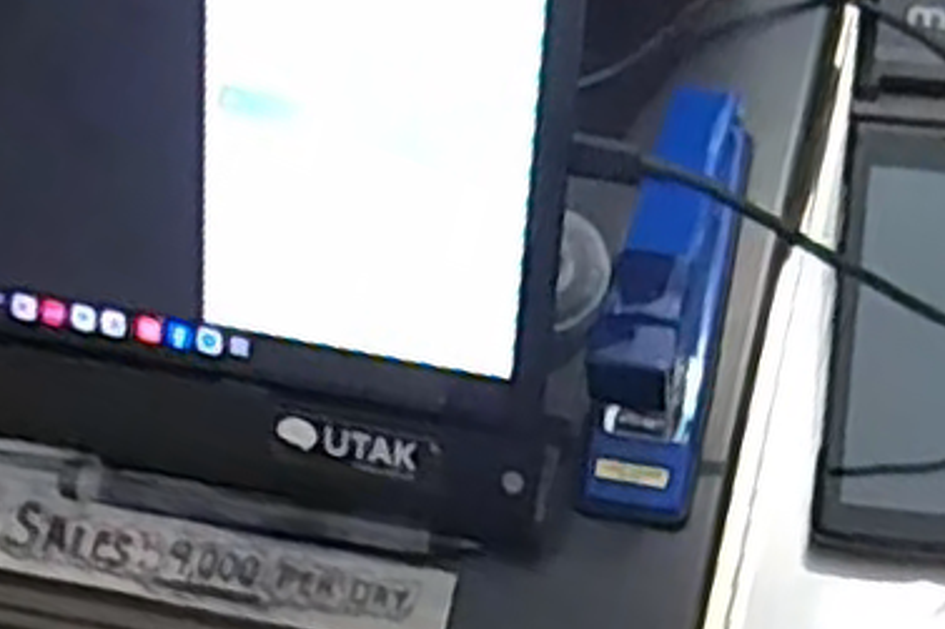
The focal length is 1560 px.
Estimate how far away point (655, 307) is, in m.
0.441
